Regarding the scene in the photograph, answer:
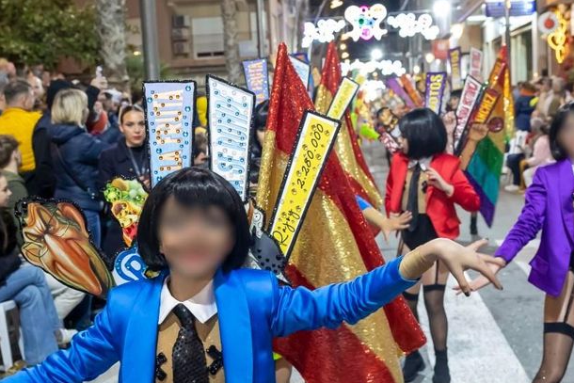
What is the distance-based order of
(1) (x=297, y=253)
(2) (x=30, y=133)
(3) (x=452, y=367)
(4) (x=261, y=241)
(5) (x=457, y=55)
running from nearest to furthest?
1. (4) (x=261, y=241)
2. (1) (x=297, y=253)
3. (3) (x=452, y=367)
4. (2) (x=30, y=133)
5. (5) (x=457, y=55)

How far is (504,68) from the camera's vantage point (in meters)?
9.60

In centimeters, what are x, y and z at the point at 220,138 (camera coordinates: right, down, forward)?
(-25, -19, 331)

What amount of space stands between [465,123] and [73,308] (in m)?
3.98

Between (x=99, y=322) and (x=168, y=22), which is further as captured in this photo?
(x=168, y=22)

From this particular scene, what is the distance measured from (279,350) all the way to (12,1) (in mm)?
21913

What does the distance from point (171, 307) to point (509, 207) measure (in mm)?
12261

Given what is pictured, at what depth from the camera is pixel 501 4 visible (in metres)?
27.1

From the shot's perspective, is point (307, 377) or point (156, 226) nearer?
point (156, 226)

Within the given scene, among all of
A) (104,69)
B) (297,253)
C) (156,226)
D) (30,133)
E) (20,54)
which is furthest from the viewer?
(20,54)

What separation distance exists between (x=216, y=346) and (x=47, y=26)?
22.6 metres

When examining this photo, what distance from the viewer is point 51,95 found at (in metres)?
11.2

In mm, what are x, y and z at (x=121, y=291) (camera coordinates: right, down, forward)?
(-474, 287, 2518)

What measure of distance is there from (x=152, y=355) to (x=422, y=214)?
3847mm

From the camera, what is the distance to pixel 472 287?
302 cm

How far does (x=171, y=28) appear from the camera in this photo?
40.7 meters

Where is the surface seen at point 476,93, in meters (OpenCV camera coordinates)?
(1.83, -0.94, 8.66)

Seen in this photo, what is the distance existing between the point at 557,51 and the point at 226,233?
82.2 ft

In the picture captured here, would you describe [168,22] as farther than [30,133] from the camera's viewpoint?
Yes

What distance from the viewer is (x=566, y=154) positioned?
438cm

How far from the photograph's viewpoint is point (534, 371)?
242 inches

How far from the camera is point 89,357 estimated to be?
252cm

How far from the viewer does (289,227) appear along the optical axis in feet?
10.9
